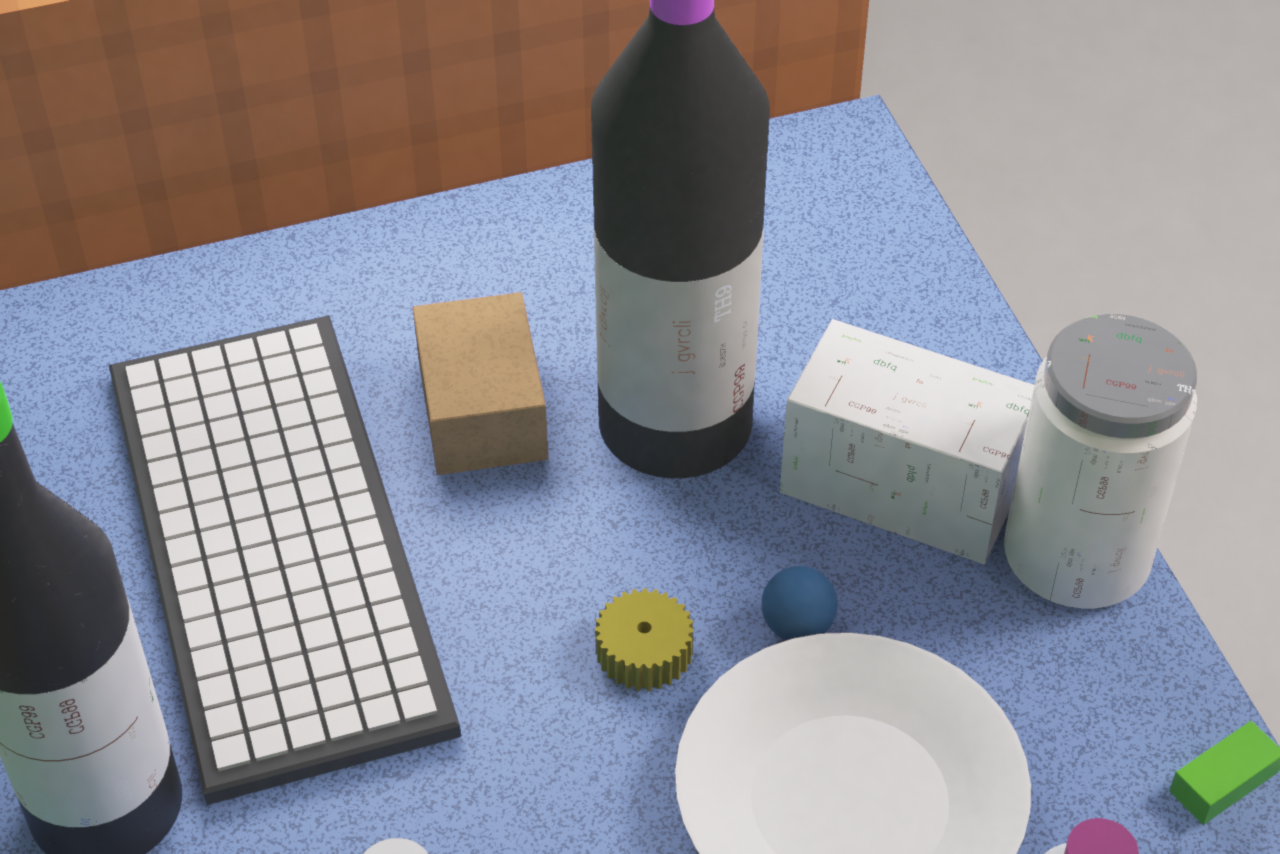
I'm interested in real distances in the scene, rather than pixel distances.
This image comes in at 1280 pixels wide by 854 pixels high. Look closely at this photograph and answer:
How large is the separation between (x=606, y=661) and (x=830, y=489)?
16.2 centimetres

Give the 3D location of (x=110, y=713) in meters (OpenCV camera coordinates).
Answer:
(-0.237, 0.128, 0.992)

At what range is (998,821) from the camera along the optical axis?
42.13 inches

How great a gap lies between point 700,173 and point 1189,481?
132.1 centimetres

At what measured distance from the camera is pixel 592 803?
109.7cm

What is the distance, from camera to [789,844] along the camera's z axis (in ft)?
3.532

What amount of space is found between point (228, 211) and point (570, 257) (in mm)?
231

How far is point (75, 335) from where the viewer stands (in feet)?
4.287

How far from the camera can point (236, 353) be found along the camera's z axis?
50.15 inches

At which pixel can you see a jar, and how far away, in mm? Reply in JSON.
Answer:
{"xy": [1100, 459], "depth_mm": 1078}

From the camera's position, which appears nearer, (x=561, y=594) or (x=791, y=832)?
(x=791, y=832)

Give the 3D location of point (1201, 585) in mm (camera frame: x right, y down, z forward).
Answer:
(550, 155, 2172)

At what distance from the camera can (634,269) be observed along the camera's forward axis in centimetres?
111.9

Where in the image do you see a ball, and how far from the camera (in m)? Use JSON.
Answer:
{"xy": [799, 603], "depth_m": 1.132}

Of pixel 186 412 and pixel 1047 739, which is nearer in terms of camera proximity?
pixel 1047 739

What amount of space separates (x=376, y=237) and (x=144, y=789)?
432 mm

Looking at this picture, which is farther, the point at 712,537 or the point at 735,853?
the point at 712,537

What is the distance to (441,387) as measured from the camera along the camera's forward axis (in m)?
1.216

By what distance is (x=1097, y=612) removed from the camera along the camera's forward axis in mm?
1173
